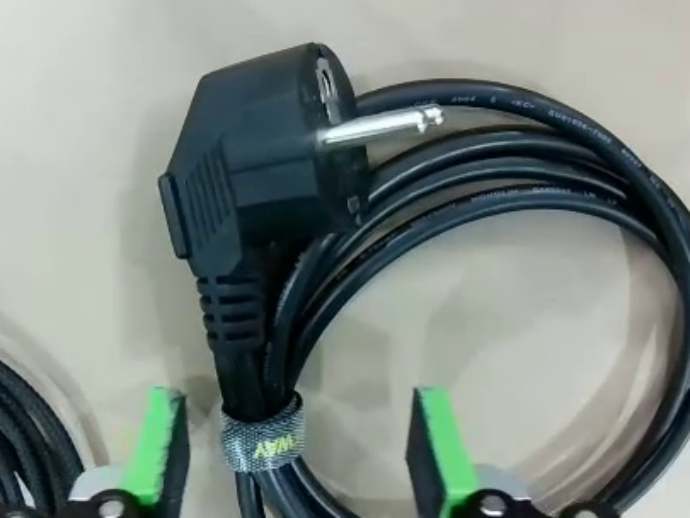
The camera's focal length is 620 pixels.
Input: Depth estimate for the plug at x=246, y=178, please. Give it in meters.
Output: 0.110 m, roughly.
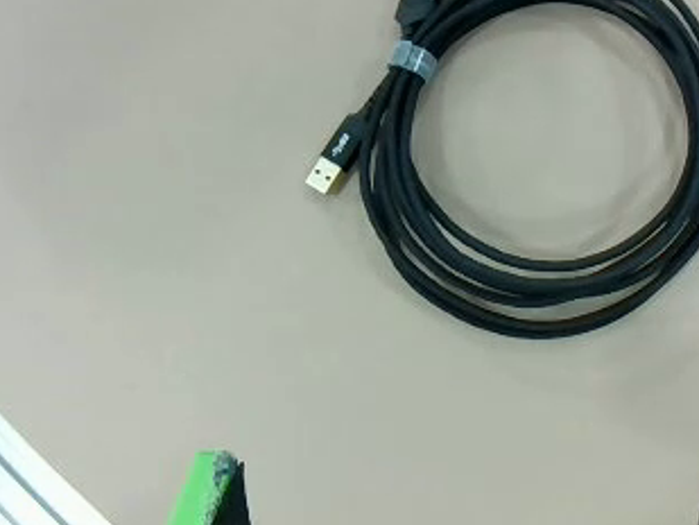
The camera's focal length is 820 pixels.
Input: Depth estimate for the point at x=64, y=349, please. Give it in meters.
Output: 0.363 m, roughly.
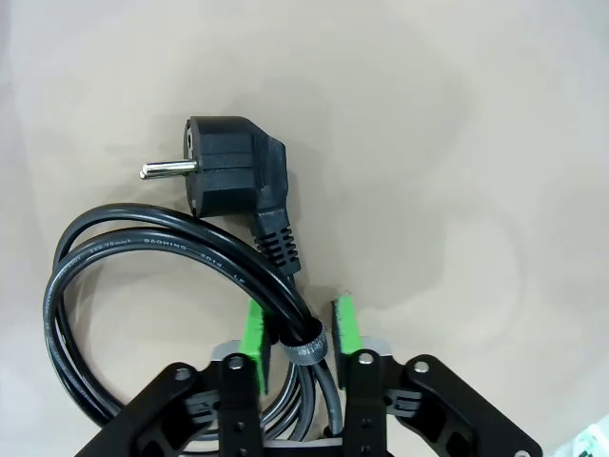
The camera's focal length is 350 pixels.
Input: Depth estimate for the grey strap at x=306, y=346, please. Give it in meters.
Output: 0.129 m, roughly.
